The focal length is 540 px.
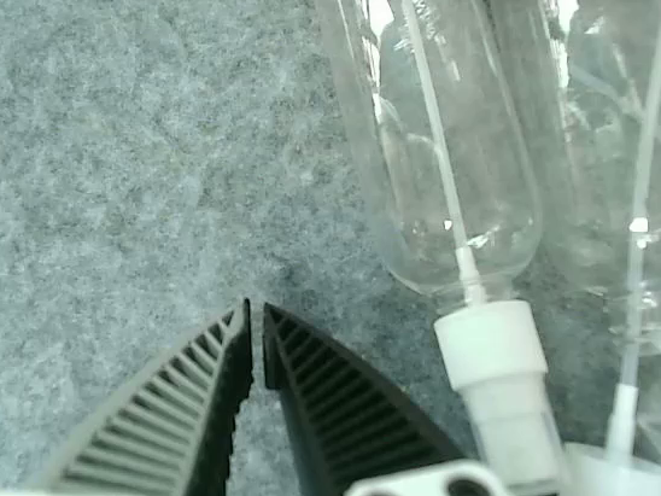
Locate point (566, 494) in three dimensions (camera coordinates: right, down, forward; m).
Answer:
(0.058, 0.061, 0.135)

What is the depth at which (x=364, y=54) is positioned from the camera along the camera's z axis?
163 mm

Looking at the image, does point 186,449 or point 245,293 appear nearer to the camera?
point 186,449

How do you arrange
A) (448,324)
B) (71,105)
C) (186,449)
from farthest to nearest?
(71,105) → (448,324) → (186,449)

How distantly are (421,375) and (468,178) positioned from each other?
0.192 feet

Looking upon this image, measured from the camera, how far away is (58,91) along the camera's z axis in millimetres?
182

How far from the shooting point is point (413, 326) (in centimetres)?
16.0

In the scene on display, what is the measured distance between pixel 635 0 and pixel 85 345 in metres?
0.191

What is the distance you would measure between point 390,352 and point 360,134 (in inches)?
2.62

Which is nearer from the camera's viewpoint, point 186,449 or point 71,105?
point 186,449

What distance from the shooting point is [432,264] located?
0.150 m

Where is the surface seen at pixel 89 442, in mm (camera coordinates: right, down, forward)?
(-40, 32, 88)

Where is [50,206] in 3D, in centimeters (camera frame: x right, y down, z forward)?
(-9.2, -1.4, 17.7)

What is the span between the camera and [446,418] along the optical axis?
15.8 cm

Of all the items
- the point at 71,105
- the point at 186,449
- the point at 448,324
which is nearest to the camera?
the point at 186,449

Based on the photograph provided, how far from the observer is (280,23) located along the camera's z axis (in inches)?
7.05

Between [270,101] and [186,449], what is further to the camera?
[270,101]

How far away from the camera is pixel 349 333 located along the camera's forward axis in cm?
16.3

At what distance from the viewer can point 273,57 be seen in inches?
6.96

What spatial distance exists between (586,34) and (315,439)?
0.436 ft

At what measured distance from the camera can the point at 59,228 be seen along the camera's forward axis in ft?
0.578

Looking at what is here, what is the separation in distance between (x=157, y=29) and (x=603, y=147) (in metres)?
0.142

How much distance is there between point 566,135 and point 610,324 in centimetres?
5.4
